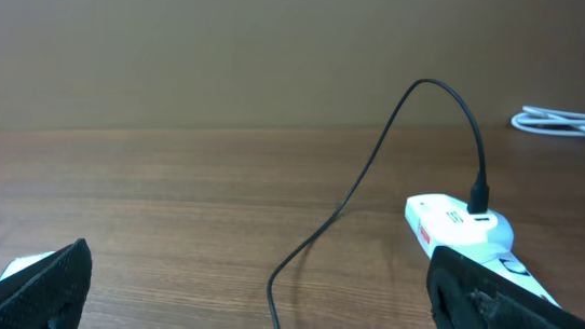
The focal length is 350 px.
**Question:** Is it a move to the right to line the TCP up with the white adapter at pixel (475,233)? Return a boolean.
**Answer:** true

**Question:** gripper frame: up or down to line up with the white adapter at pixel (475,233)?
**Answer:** Shift down.

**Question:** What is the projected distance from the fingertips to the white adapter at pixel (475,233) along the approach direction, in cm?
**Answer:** 15.0 centimetres in the pointing direction.

